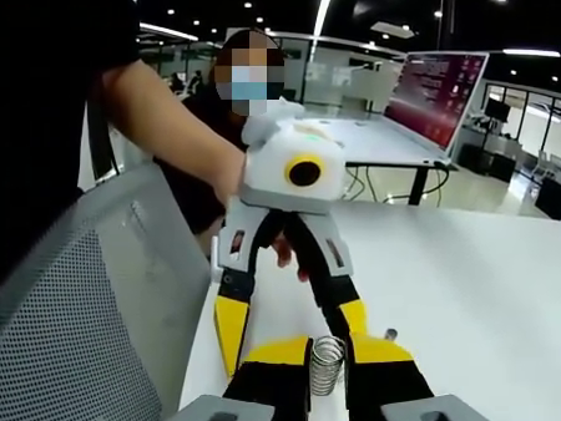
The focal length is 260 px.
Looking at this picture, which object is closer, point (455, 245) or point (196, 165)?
point (196, 165)

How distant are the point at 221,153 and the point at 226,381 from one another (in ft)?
0.756

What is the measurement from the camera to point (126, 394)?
0.538 ft

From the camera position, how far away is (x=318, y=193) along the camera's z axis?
19.5 cm

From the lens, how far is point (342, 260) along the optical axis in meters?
0.195

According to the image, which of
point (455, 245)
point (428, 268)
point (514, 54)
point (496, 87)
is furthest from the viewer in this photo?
point (496, 87)

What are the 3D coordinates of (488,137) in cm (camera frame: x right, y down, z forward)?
(385.1, -146.7, 374.2)

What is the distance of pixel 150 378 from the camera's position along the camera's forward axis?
0.200 metres

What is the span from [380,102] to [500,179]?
300.9 centimetres

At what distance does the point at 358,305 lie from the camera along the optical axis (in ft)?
0.576

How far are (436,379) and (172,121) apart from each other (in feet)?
1.349

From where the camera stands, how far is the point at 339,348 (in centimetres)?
10.9

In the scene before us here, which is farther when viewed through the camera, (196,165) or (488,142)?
(488,142)

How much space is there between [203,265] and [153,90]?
0.793 feet

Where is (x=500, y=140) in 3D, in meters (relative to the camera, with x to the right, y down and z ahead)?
(4.164, -1.456, 3.674)

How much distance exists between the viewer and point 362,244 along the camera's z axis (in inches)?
17.41

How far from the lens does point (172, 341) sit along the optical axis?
250mm

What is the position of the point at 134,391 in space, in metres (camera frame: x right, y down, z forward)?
(-0.144, 0.161, 0.174)

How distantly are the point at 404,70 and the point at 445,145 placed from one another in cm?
34.7

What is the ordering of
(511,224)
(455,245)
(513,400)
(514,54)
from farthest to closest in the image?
(514,54) → (511,224) → (455,245) → (513,400)

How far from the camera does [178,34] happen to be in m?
4.639

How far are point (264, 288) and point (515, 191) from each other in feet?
17.443

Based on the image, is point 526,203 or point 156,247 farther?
point 526,203
